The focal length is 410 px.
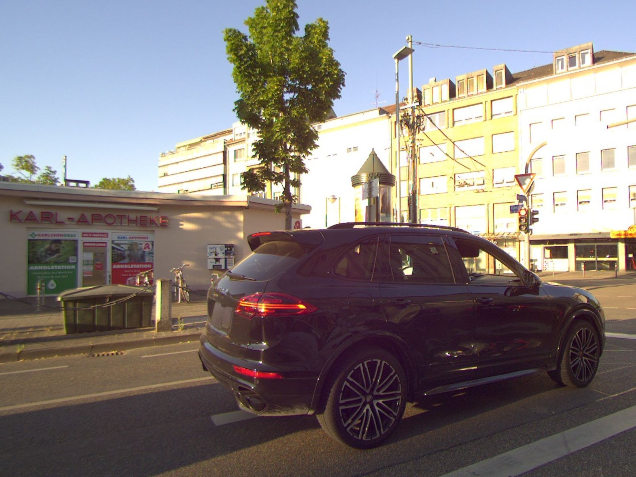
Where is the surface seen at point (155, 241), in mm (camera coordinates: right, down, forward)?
(-6814, 105, 17987)

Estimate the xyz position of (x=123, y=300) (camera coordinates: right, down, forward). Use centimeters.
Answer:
(-397, 123, 884)

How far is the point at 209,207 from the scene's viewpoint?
18588 millimetres

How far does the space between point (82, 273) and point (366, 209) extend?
1180cm

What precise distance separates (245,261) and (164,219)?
15.8 metres

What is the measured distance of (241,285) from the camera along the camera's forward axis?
124 inches

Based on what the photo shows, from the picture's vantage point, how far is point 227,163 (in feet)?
200

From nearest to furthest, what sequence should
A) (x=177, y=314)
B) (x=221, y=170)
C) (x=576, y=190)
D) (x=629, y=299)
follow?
(x=177, y=314) → (x=629, y=299) → (x=576, y=190) → (x=221, y=170)

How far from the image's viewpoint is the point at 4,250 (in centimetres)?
1571

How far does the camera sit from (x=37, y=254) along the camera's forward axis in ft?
53.6

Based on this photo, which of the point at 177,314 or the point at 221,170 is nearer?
the point at 177,314

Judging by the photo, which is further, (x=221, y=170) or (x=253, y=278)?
(x=221, y=170)

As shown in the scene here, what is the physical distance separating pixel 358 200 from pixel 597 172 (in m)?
27.5

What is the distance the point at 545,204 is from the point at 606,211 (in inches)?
184

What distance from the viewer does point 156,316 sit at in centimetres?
852

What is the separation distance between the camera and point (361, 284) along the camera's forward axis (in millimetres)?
3093

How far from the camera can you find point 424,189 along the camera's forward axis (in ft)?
138

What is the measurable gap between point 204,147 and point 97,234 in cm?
4987

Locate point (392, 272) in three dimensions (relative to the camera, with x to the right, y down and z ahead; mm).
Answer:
(706, 306, 3814)

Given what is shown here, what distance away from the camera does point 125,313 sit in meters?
8.92

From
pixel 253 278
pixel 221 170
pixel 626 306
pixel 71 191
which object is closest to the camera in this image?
pixel 253 278

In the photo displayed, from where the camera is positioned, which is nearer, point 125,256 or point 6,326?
point 6,326

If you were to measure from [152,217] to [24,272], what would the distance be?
15.6ft
